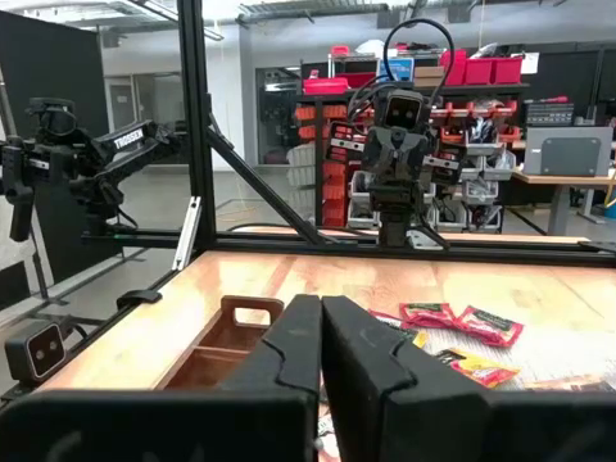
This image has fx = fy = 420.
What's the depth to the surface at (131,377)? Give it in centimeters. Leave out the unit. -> 39.7
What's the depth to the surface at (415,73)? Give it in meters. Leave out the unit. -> 2.395
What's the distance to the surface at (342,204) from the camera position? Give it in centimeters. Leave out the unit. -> 285.2
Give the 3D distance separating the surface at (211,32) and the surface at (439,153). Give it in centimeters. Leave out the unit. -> 487.2
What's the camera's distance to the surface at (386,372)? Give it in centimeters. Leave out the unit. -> 6.4
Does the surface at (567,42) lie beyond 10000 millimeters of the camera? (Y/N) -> N
